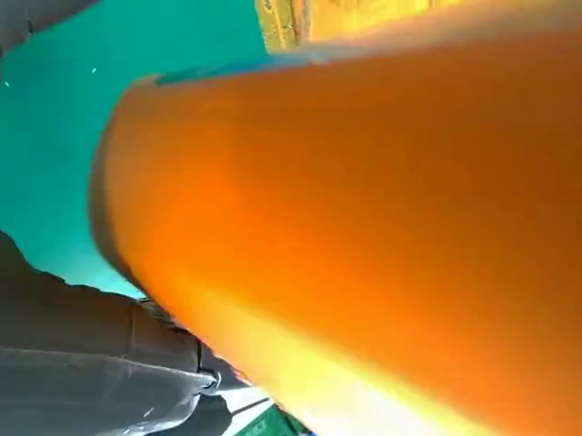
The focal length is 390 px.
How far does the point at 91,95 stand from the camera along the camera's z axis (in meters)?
0.254

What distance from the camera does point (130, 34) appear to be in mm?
250

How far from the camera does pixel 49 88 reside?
235 millimetres

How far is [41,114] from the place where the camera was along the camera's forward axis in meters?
0.240

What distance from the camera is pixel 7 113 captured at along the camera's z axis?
22.8cm

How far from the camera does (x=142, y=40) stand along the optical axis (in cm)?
25.7

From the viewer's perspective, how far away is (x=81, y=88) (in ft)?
0.812

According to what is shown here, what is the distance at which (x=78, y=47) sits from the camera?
0.234 meters

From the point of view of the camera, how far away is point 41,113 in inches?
9.42

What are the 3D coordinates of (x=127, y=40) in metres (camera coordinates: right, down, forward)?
(-0.108, -0.118, 0.251)
